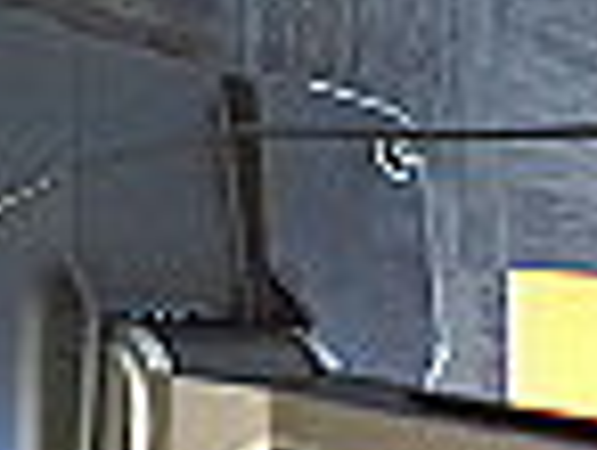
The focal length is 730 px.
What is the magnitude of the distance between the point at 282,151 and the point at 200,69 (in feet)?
0.37

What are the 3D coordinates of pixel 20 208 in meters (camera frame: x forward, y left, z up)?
(0.502, 0.199, 0.011)

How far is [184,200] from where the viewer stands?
25.36 inches

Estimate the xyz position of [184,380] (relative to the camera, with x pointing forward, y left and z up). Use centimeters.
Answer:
(43.4, 6.8, -9.2)

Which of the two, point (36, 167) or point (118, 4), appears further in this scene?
point (118, 4)

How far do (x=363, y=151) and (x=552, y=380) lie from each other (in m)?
0.84

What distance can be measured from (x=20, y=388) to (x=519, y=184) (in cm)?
109.7

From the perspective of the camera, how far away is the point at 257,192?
67.4 centimetres

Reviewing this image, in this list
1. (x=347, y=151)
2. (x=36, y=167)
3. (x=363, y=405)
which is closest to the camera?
(x=363, y=405)

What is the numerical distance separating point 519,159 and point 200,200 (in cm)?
88.5

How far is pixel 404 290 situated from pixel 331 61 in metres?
0.47

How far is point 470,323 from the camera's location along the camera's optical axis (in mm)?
1291

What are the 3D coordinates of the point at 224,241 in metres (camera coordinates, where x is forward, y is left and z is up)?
(0.663, 0.067, -0.015)

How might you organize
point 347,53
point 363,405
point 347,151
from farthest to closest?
point 347,53, point 347,151, point 363,405

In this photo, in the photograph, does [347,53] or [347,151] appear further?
[347,53]

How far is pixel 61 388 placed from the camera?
19.06 inches

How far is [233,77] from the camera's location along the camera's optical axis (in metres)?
0.71

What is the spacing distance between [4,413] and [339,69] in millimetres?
798

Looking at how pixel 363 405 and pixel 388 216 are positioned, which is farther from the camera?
pixel 388 216

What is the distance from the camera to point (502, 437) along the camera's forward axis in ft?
1.04

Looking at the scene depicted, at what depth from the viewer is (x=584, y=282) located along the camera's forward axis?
1.51 metres

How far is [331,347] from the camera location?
69.0 cm

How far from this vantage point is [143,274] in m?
0.59
